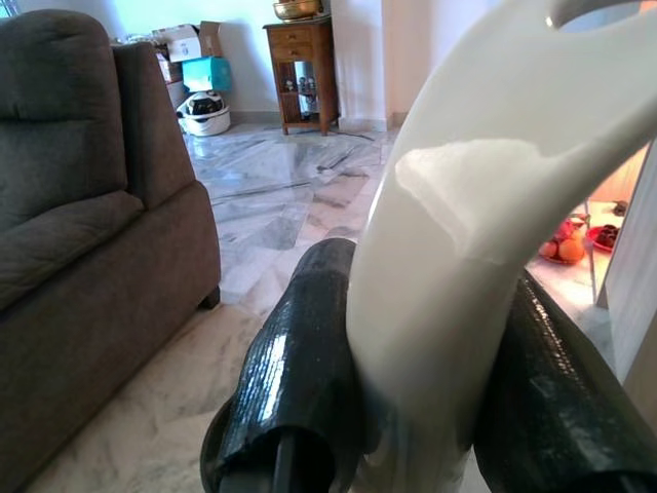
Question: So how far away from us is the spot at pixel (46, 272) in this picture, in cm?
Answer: 86.7 cm

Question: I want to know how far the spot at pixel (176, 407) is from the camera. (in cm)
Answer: 111.2 cm

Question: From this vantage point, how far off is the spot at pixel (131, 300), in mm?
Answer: 1032 mm

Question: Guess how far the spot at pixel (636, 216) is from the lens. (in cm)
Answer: 101.0 cm

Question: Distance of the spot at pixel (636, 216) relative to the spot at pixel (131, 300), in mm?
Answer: 1257 mm

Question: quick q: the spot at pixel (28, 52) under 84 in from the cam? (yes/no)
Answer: Yes

